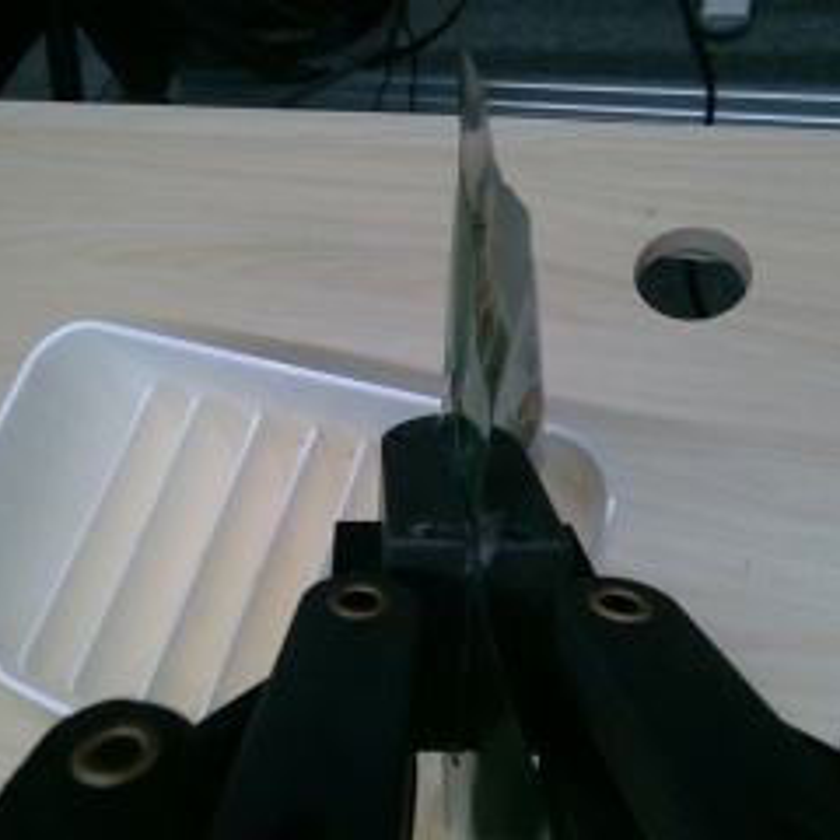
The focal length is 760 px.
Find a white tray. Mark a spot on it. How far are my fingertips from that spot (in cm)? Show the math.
Where the fingertips would meet: pixel (425, 478), depth ≈ 11.2 cm
White tray: pixel (173, 467), depth ≈ 30.6 cm
Forward = object depth - fingertip depth = 30.6 - 11.2 = 19.4 cm
Right of the fingertips ≈ -8.6 cm
Down from the fingertips ≈ 1.0 cm
Straight-line distance = sqrt(forward^2 + right^2 + down^2) = sqrt(19.4^2 + (-8.6)^2 + 1.0^2) = 21.2 cm
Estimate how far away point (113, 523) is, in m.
0.314
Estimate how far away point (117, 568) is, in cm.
31.5
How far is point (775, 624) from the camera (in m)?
0.278
